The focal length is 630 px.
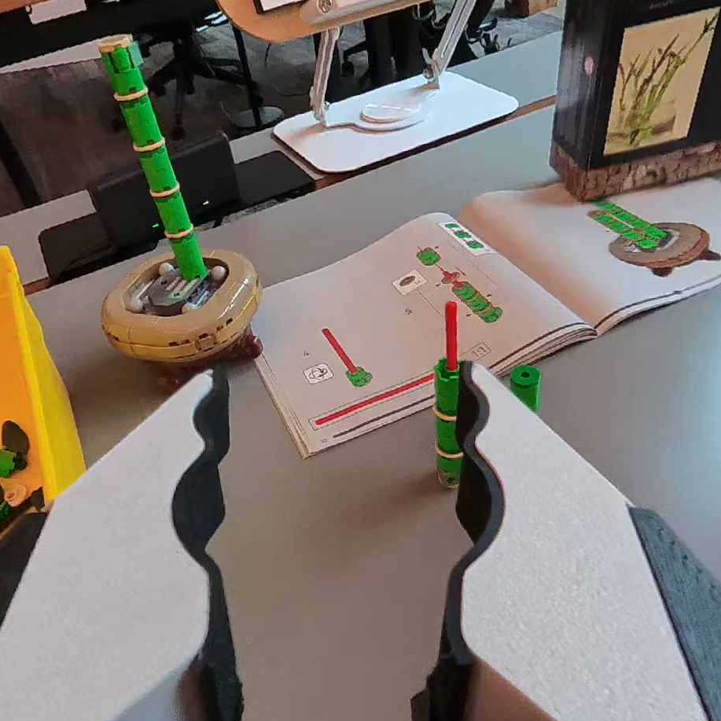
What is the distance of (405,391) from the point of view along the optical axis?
381mm

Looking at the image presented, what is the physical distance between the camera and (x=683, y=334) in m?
0.388

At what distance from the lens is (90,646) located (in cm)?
6.9

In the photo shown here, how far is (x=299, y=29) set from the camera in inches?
21.22

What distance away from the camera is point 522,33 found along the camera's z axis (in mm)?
3099

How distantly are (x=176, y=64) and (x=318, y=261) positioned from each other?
2723 mm

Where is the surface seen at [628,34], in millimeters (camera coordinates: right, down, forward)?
(173, -205, 440)

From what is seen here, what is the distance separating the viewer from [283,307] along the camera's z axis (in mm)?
465

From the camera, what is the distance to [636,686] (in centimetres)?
6.5

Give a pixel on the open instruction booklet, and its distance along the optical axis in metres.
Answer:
[409, 327], 0.426 metres

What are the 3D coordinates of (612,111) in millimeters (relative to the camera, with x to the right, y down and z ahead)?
(177, -169, 472)

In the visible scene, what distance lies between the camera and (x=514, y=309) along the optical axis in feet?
1.344
